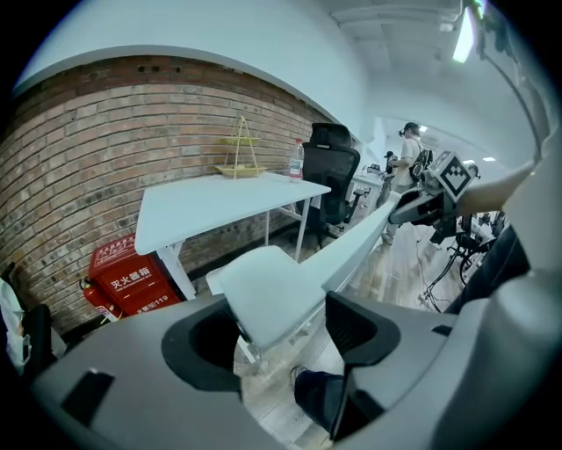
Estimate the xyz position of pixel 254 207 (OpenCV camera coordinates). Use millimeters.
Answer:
(-79, -53, 360)

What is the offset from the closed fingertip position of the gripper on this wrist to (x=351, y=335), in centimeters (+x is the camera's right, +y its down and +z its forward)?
(3.9, 2.1, -4.0)

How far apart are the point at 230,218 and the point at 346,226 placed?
6.530 feet

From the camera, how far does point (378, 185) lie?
1412mm

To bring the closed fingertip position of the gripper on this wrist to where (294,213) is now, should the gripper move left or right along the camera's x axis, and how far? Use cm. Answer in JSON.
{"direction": "right", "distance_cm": 7.1}

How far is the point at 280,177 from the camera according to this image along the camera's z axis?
31.91 inches

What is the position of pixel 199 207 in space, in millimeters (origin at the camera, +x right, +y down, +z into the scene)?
(-230, -53, 332)

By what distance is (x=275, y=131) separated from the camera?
3.086 ft

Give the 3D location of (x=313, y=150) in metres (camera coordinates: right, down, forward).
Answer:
(0.235, -0.595, 0.942)

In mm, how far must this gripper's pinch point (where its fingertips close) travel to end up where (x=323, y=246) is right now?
1461

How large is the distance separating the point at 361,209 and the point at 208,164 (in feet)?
9.75

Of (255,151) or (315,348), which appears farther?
(255,151)

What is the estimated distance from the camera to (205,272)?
3.157ft

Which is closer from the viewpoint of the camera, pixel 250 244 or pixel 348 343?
pixel 348 343

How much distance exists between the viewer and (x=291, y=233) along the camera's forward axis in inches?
64.01

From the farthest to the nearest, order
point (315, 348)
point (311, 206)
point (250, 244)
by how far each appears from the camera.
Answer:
1. point (250, 244)
2. point (311, 206)
3. point (315, 348)

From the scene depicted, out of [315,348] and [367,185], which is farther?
[367,185]

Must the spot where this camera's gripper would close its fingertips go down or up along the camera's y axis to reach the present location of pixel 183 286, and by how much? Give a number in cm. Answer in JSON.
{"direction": "down", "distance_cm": 15.6}

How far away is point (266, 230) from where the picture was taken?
1157 mm

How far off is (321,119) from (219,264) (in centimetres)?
188.0

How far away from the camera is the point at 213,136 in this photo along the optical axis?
647mm

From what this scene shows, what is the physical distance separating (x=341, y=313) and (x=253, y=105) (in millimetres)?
1122

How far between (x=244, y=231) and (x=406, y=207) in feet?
3.66

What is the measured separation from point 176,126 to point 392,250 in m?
2.48

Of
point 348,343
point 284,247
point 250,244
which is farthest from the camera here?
point 284,247

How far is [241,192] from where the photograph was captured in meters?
0.47

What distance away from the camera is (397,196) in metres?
0.24
